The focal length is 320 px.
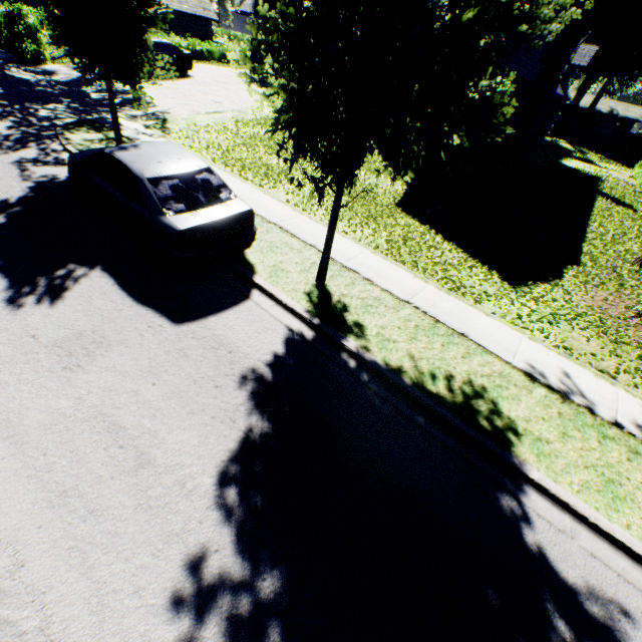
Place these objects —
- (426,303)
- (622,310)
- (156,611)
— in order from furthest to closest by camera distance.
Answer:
(622,310) → (426,303) → (156,611)

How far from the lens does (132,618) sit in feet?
8.68

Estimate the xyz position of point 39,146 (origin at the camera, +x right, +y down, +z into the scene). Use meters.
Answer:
(-8.14, -5.03, 9.28)

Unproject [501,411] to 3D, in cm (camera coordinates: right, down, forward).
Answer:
(281, 142, 501)

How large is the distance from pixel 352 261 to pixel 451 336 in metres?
2.88

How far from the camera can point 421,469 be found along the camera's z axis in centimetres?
414

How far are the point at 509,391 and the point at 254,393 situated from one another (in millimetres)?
4190

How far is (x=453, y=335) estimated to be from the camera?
20.5ft

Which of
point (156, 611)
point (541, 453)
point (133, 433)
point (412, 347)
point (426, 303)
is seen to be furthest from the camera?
point (426, 303)

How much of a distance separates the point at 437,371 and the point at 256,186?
824 cm

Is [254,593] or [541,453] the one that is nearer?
[254,593]

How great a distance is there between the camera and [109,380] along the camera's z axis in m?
4.20

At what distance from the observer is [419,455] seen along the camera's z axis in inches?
169

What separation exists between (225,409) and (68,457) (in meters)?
1.67

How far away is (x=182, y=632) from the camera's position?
264 cm

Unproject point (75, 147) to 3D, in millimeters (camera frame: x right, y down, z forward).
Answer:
(-7253, -5117, 9492)

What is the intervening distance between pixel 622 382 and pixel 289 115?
7.88 m

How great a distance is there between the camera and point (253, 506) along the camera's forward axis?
3438 millimetres

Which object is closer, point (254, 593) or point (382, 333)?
point (254, 593)

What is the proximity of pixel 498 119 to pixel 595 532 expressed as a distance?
573 cm

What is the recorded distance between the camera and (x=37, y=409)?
3.74 metres

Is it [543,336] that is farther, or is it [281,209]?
[281,209]

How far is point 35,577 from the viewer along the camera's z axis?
2.71 meters
